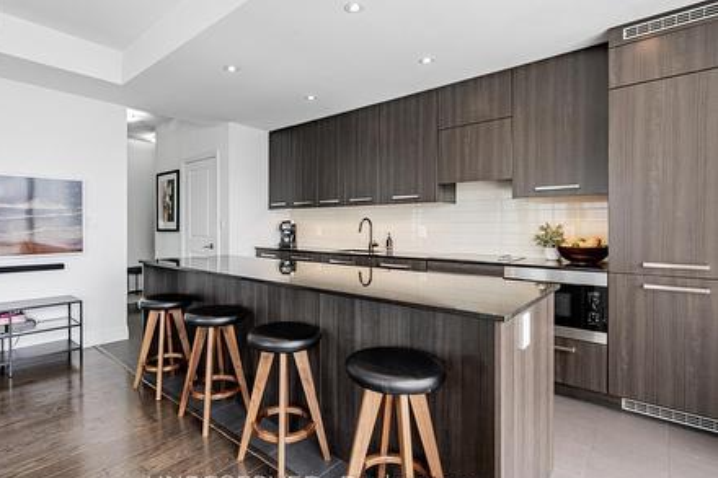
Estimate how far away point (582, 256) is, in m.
2.86
